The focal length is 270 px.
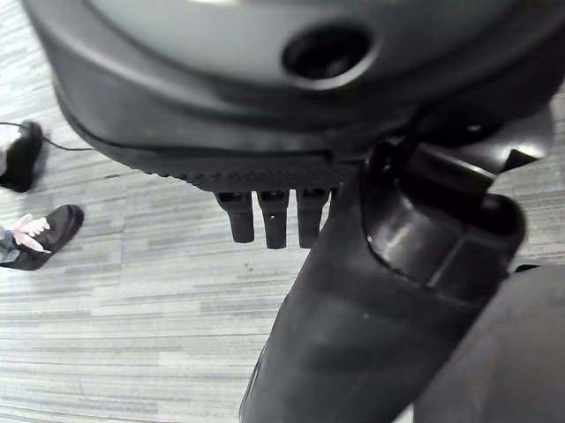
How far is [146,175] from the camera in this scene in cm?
78.8

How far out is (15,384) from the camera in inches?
29.04

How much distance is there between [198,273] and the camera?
27.05 inches

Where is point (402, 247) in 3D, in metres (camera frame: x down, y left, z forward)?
(0.006, -0.025, 0.063)

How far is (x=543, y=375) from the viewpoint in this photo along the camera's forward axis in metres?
0.09

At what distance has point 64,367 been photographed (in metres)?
0.72

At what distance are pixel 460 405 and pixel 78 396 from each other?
3.114ft

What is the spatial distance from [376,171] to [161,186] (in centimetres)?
82.4

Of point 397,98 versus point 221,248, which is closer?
point 397,98

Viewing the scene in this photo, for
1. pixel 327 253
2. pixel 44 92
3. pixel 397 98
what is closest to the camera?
pixel 397 98

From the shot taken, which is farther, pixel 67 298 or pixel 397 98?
pixel 67 298

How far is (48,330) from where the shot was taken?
0.75 m

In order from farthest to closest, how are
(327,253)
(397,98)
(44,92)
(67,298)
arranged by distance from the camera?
(44,92) > (67,298) > (327,253) > (397,98)

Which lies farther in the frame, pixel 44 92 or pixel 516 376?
pixel 44 92

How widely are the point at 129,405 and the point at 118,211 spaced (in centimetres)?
51.4

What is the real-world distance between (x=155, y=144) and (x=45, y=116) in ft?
4.32

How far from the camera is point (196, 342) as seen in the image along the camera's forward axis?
0.65 metres

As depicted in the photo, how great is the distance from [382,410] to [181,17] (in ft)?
0.36

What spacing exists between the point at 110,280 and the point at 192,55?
88.0 centimetres

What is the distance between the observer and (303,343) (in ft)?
0.28

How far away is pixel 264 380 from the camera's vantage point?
0.11m

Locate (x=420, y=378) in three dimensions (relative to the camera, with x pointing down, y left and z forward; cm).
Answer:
(4.4, -3.5, 7.6)

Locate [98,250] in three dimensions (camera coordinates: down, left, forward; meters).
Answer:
(0.078, 0.576, 0.771)
